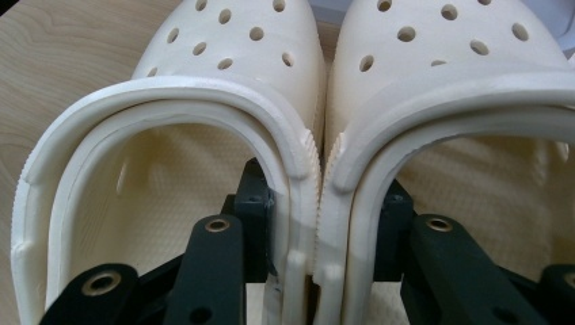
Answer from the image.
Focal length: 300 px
Operator: I want to know how far the point at (534, 211) is from the point at (232, 148).
[a] 157 millimeters [b] 101 millimeters
Robot: [a]
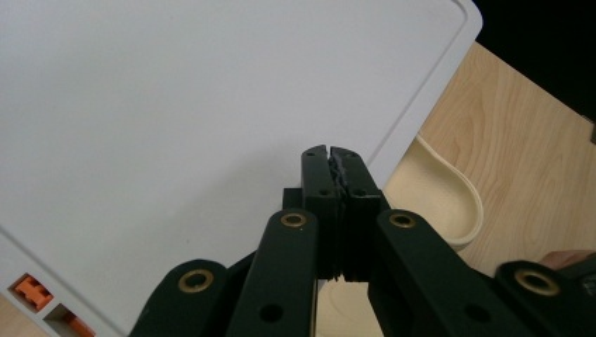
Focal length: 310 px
Operator: I want to know how far the point at (463, 141) is from the point at (577, 169).
[a] 35 millimeters [b] 60 millimeters [c] 101 millimeters [d] 172 millimeters
Robot: [d]
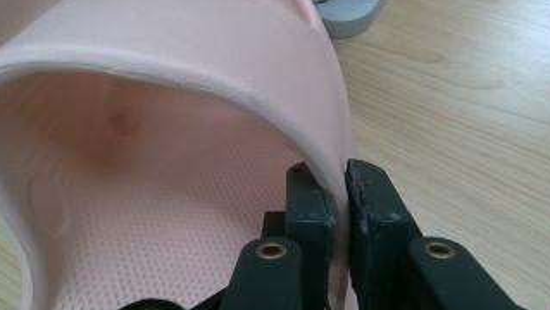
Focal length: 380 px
Operator: I want to know how far the point at (212, 150) is from the point at (262, 104).
[a] 196 millimeters [b] 385 millimeters [c] 51 millimeters [d] 100 millimeters
Robot: [d]
